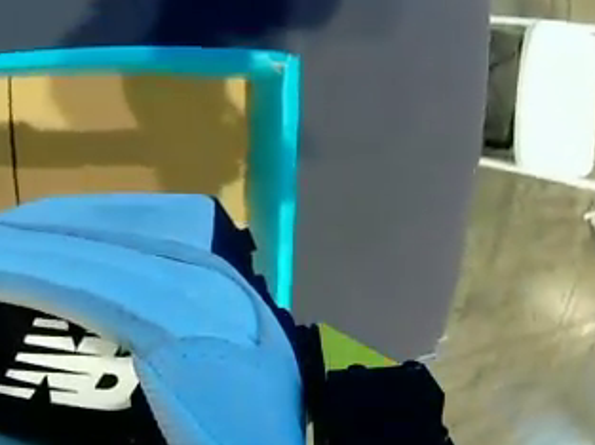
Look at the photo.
Q: Which one is deeper in the image, the surface at (316, 118) or the surface at (451, 335)?
[A] the surface at (451, 335) [B] the surface at (316, 118)
A: A
Q: Measure how far the surface at (451, 335) and the surface at (571, 297) are from each other.
[A] 0.83 meters [B] 1.69 meters
A: A
Q: Not the pixel distance, the real one: how far is the surface at (316, 118) from the surface at (455, 134)?
[A] 0.15 meters [B] 0.26 meters
A: A
Q: Report the depth value at the surface at (544, 4).
[A] 1.16 meters [B] 2.43 meters
A: A
Q: Has the surface at (571, 297) got more than 0.72 meters of space between it and the camera?
[A] No [B] Yes
A: B
Q: Which has more distance from the camera: the surface at (493, 263) or the surface at (455, 134)?
[A] the surface at (455, 134) [B] the surface at (493, 263)
A: B
Q: the surface at (417, 96) further than 0.7 meters from cam
[A] No [B] Yes
A: A
Q: What is the Euclidean distance between the surface at (544, 4) and the surface at (493, 263)?
[A] 1.06 meters [B] 4.14 meters [C] 1.67 meters [D] 2.63 meters
A: A
